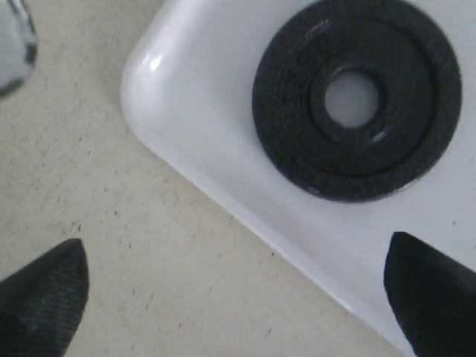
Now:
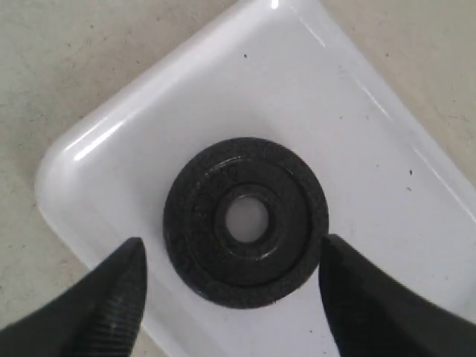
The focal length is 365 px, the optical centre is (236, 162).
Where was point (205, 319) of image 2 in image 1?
[322, 219]
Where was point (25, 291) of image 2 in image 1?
[139, 212]
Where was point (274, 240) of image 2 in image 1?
[390, 115]
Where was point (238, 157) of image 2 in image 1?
[325, 21]
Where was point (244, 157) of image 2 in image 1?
[333, 22]
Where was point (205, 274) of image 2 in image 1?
[311, 167]
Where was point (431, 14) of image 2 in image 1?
out of view
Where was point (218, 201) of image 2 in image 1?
[311, 84]
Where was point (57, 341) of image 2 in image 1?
on the gripper
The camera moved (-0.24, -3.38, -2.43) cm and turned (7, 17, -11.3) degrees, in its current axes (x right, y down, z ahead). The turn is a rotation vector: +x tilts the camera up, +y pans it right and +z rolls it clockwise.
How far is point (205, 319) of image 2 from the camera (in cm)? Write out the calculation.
In image 1: (322, 219)
Lens distortion: small
Corrected for the turn = (322, 219) rotated by (-7, -17, 11.3) degrees = (196, 270)
Disparity in y = 270 - 319 = -49 px
Pixels from centre = 270 - 162 = 108 px
Depth = (focal length * move down - pixels from centre * move ahead) / disparity = (365 * (-3.38) - 108 * (-2.43)) / (-49) = (-1233.7 - (-262.44)) / (-49) = -971.26 / (-49) = 19.8 cm
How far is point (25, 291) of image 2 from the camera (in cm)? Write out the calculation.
In image 1: (139, 212)
Lens distortion: small
Corrected for the turn = (139, 212) rotated by (-7, -17, 11.3) degrees = (-9, 234)
Disparity in y = 234 - 291 = -57 px
Pixels from centre = 234 - 162 = 72 px
Depth = (focal length * move down - pixels from centre * move ahead) / disparity = (365 * (-3.38) - 72 * (-2.43)) / (-57) = (-1233.7 - (-174.96)) / (-57) = -1058.74 / (-57) = 18.6 cm
